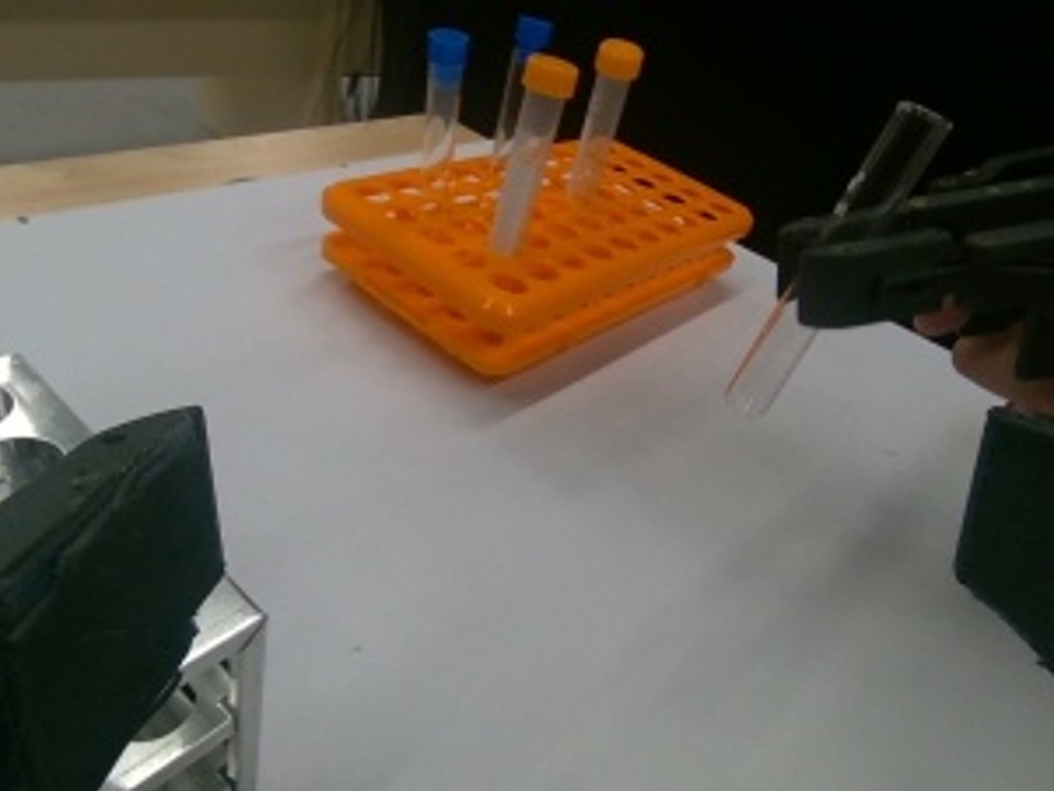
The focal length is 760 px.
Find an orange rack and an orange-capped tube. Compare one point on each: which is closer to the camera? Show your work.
Orange rack: at (628, 246), depth ≈ 39.2 cm
Orange-capped tube: at (551, 78), depth ≈ 30.0 cm
Depths: 30.0 < 39.2
Closer to the camera: orange-capped tube
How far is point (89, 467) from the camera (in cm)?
7.2
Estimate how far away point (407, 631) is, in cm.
23.6
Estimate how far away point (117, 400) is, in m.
0.286
